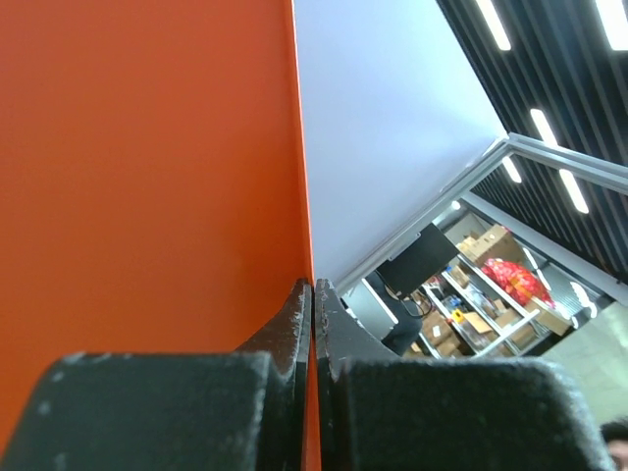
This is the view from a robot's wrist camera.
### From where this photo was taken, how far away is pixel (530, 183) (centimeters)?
I'd estimate 364.0 centimeters.

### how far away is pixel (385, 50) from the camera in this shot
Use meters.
Its depth is about 0.712 meters.

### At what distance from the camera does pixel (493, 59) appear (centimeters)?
The depth is 263.2 centimeters.

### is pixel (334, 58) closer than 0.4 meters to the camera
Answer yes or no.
no

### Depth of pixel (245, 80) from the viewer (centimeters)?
Estimated at 16.8 centimeters.

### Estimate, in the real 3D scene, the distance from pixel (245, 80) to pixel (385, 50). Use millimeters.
Looks like 631 millimeters.

